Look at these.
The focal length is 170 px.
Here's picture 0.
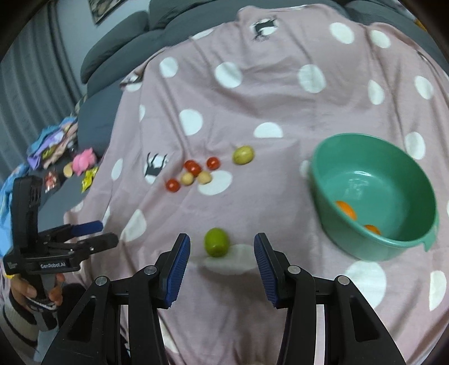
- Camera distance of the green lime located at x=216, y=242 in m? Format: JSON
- {"value_m": 0.208}
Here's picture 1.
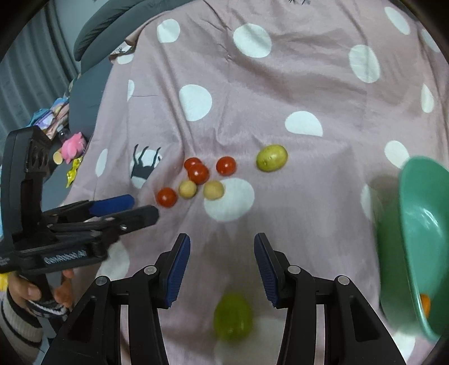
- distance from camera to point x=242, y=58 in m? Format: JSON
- {"value_m": 0.231}
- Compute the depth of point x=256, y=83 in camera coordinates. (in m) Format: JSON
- {"value_m": 0.260}
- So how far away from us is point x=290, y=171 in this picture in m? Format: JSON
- {"value_m": 0.229}
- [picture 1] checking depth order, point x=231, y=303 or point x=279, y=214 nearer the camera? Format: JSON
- {"value": "point x=231, y=303"}
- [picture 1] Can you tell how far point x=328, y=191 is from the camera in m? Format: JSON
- {"value_m": 0.184}
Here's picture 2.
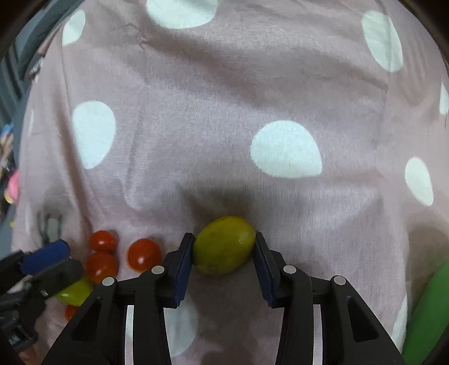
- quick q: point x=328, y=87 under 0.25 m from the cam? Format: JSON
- {"value": true}
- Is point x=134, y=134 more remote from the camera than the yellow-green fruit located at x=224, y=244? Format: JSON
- {"value": true}
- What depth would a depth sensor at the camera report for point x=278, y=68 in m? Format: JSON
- {"value_m": 0.113}
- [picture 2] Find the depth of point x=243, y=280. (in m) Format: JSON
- {"value_m": 0.110}
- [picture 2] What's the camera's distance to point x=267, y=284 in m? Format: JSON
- {"value_m": 0.073}
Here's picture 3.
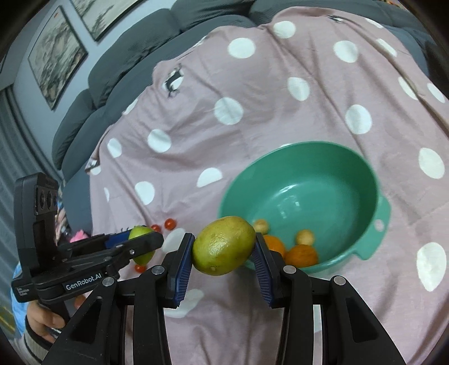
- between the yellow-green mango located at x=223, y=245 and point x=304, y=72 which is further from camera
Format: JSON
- {"value": "point x=304, y=72"}
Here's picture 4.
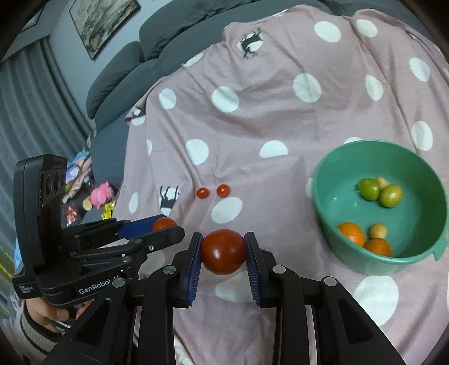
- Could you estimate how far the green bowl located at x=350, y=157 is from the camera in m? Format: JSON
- {"value_m": 0.220}
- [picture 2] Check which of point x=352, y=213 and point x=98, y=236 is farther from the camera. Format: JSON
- {"value": "point x=98, y=236"}
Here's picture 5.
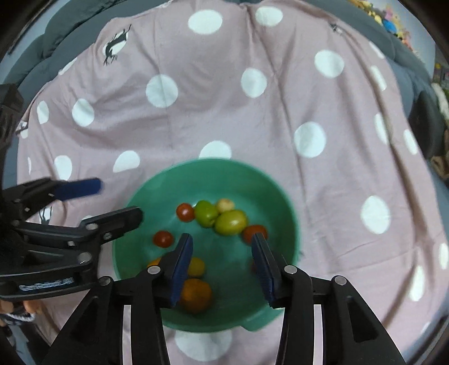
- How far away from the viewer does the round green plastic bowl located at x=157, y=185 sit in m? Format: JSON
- {"value_m": 0.229}
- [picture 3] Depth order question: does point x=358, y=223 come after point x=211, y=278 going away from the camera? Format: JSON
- {"value": false}
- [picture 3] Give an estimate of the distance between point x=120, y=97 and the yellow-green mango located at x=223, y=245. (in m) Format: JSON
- {"value_m": 0.750}
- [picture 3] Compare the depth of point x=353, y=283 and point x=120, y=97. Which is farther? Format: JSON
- {"value": "point x=120, y=97"}
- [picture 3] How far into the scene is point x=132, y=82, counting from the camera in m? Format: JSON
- {"value_m": 0.518}
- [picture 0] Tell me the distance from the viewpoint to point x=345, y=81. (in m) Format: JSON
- {"value_m": 0.277}
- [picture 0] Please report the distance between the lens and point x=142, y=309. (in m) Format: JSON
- {"value_m": 0.049}
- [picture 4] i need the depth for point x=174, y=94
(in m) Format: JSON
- {"value_m": 0.437}
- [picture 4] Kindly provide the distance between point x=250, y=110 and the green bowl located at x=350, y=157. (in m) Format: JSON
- {"value_m": 0.255}
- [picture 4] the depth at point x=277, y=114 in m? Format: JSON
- {"value_m": 0.366}
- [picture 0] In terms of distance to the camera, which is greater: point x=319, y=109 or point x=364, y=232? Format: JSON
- {"value": "point x=319, y=109"}
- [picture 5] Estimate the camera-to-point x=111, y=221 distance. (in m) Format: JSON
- {"value_m": 0.098}
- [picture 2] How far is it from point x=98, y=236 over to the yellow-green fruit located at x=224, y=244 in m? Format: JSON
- {"value_m": 0.126}
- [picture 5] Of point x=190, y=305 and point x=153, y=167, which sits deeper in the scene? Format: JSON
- {"value": "point x=153, y=167"}
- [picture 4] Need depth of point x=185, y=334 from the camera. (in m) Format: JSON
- {"value_m": 0.172}
